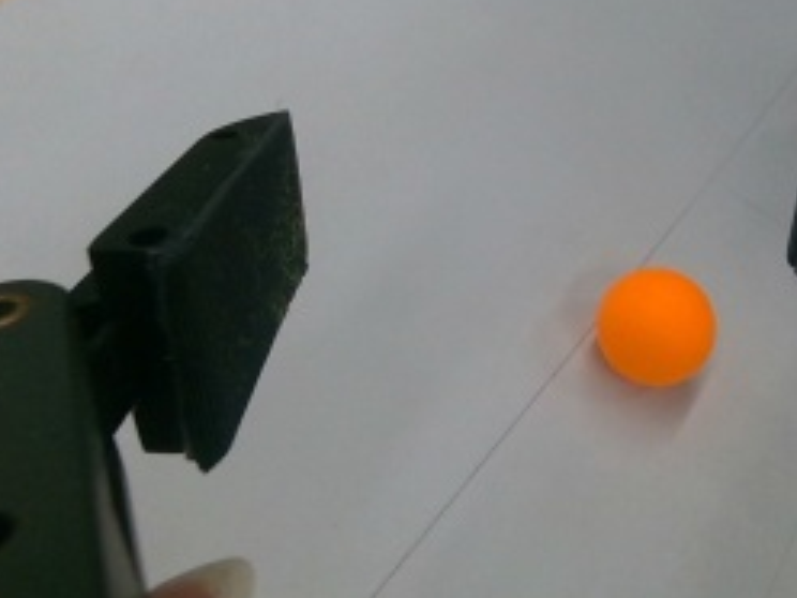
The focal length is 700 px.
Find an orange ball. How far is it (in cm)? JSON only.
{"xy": [657, 326], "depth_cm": 22.4}
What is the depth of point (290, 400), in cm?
22.4
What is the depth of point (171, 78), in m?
0.30
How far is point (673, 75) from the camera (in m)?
0.36
